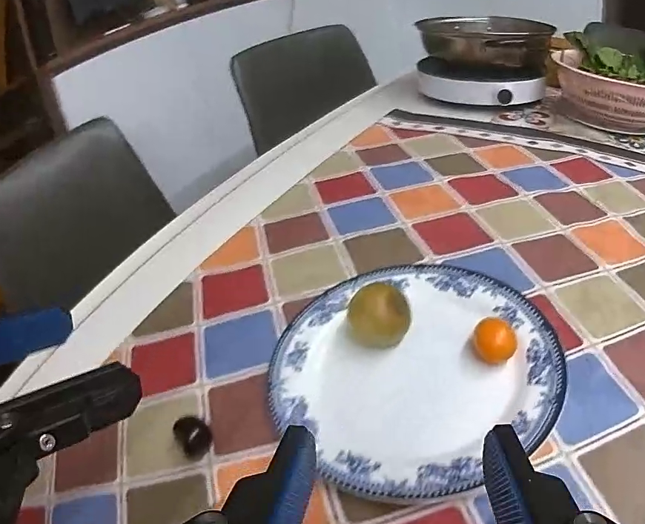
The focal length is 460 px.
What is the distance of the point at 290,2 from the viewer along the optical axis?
1314 mm

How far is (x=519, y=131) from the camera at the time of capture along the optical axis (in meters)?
0.660

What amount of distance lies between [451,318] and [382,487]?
6.34 inches

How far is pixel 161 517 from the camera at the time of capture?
0.266 m

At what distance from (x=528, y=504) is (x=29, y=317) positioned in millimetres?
189

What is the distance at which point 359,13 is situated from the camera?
63.39 inches

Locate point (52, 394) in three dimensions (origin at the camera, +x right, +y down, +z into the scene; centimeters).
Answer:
(-8.3, 3.6, 11.6)

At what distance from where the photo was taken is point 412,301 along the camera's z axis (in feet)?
1.249

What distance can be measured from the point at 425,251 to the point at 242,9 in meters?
1.093

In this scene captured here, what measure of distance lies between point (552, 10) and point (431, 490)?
1.898m

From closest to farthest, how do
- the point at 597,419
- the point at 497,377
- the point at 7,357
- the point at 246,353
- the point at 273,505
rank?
the point at 273,505 < the point at 7,357 < the point at 597,419 < the point at 497,377 < the point at 246,353

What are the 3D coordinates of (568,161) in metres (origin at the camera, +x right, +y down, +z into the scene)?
(0.334, -0.150, 0.562)

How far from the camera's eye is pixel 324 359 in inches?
13.72

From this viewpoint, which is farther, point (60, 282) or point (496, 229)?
point (60, 282)

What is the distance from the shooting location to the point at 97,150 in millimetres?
833

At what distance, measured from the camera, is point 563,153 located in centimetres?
58.0

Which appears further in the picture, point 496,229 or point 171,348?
point 496,229

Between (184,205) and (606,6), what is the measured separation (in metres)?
1.737

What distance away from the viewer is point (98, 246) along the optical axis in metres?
0.836

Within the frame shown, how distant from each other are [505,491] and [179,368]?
0.337m

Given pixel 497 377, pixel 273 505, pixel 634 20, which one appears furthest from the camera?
pixel 634 20

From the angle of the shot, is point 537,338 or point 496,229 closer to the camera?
point 537,338

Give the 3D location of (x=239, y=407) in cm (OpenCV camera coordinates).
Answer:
(-6.6, 10.8, 33.2)
